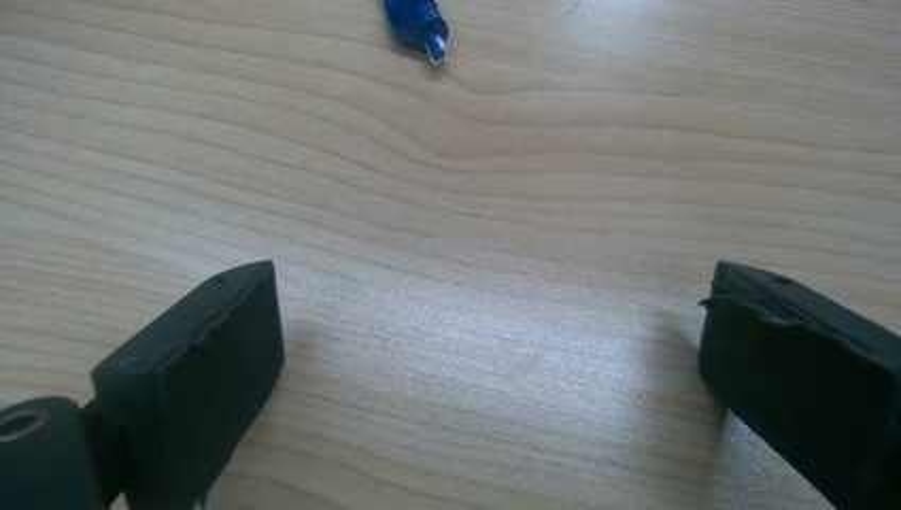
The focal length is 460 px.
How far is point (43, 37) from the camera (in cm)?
14.8
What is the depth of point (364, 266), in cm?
11.1
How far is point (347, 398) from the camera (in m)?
0.10
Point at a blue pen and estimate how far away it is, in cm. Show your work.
Position in the image: (417, 24)
Opposite edges: (394, 32), (447, 32)
Size in pixels = 447 - 394 = 53 px
Physical size ≈ 1.7 cm
Distance from the camera = focal length · physical size / size in pixels = 460 · 1.7 / 53 = 14.8 cm
